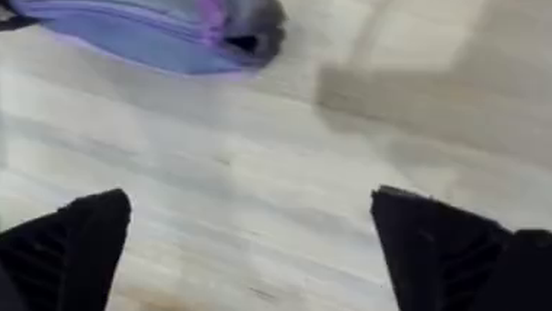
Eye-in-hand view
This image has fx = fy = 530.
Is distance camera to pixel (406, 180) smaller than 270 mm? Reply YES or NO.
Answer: NO
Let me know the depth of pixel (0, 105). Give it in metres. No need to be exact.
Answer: 0.55
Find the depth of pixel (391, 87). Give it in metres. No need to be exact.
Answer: 0.45
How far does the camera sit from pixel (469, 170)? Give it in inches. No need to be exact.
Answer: 18
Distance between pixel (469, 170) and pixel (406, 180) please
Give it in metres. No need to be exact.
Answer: 0.05
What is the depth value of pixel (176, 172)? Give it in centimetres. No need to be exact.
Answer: 52
